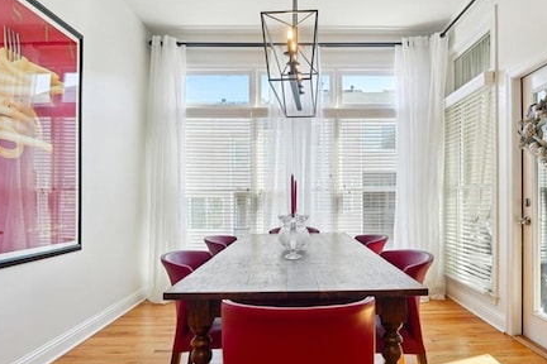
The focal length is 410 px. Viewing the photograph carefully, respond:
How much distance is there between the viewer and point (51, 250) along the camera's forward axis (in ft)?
9.55

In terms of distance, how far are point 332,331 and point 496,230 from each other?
266 centimetres

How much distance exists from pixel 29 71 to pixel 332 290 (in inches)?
95.7

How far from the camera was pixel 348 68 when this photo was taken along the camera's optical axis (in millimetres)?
4782

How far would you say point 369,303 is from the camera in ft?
4.09

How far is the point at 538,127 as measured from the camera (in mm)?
2636

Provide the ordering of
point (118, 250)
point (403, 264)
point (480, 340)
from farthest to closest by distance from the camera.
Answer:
point (118, 250), point (480, 340), point (403, 264)

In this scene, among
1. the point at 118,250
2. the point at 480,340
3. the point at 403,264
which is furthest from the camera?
the point at 118,250

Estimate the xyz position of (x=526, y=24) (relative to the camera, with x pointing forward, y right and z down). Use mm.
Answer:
(2954, 1878, -1170)

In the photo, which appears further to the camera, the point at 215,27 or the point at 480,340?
the point at 215,27

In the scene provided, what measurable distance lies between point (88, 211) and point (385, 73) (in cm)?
345

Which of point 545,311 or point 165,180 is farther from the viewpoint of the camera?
point 165,180

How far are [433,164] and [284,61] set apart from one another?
2.06 meters

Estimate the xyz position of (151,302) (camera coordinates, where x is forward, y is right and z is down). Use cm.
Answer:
(453, -131, 132)

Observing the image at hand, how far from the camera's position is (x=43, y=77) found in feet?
9.50

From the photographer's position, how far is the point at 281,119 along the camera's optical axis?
4.63 metres

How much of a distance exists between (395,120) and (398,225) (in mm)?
1209

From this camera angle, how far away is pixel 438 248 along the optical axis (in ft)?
14.4

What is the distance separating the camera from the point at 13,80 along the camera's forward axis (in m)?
2.57

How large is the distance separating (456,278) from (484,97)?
184 centimetres

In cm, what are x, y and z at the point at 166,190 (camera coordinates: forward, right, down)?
(461, -116, 10)

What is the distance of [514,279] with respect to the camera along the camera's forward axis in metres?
3.04

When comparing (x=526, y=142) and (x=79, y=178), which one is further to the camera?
(x=79, y=178)
